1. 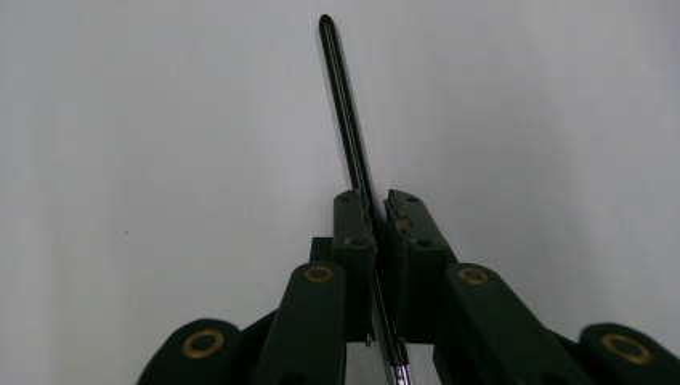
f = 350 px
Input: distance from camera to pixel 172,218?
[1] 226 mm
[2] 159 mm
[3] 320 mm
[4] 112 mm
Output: 4
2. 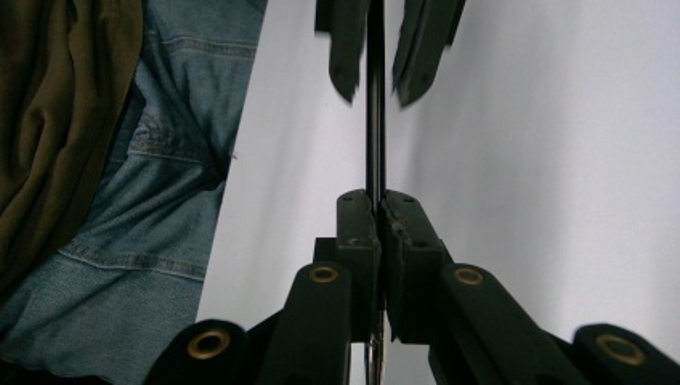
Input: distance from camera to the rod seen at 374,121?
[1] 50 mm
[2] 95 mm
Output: 2
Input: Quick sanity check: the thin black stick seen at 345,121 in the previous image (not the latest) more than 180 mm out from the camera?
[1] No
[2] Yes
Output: 1
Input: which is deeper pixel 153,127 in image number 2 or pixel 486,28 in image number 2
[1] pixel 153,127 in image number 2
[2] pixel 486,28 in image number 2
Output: 1
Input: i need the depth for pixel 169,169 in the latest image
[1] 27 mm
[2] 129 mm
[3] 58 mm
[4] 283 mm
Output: 4
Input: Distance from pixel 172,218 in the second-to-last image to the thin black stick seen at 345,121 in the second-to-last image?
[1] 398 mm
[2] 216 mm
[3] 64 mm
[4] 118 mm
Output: 3
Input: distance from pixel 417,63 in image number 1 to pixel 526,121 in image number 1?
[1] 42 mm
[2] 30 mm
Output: 1
